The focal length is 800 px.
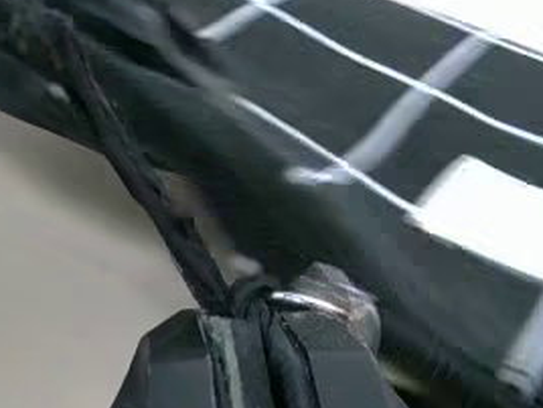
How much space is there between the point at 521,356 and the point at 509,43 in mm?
99

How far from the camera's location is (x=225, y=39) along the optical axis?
173mm

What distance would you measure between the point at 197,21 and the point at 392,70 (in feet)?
0.14

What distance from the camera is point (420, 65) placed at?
7.19 inches

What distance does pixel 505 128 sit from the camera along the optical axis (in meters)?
0.17

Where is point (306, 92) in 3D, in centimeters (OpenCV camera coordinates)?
(0.7, -2.3, 16.9)

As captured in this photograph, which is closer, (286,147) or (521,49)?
(286,147)

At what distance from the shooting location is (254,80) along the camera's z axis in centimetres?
16.5

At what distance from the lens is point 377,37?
18.6 cm

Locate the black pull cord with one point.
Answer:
(128, 157)

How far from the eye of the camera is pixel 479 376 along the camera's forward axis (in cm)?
11.6

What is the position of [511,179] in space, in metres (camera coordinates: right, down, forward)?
(0.043, -0.004, 0.154)

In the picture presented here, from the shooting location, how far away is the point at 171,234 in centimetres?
11.4

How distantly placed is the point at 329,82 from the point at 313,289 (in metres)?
0.07

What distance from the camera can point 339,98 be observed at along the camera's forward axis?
0.17 m

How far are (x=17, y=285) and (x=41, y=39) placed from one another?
2.16 inches
